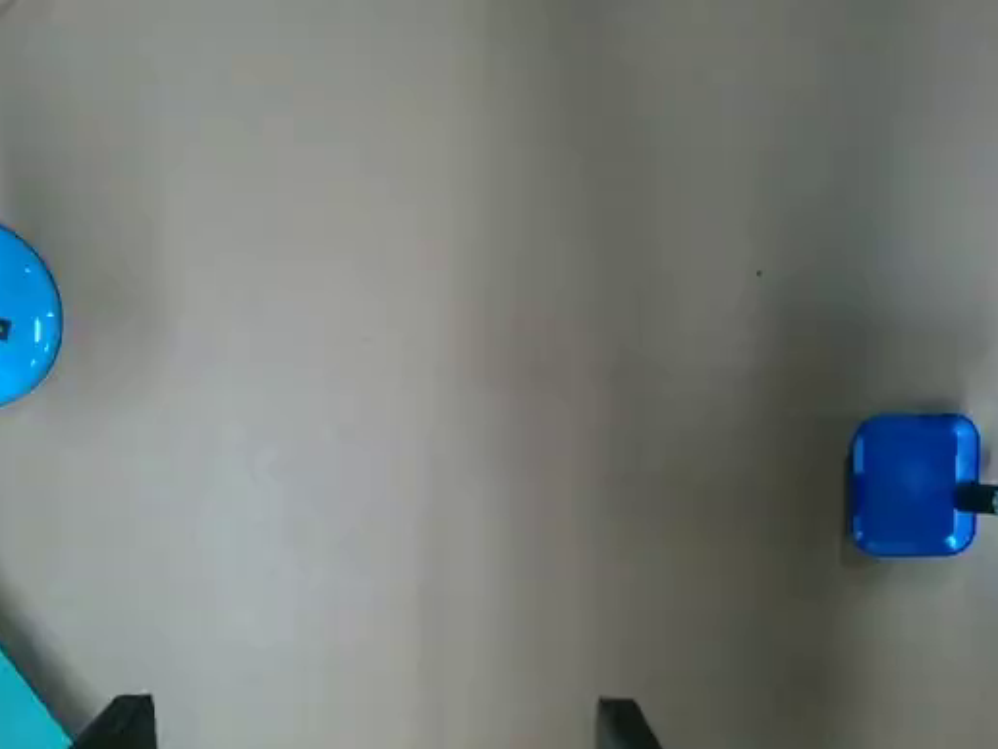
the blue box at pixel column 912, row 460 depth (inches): 21.7
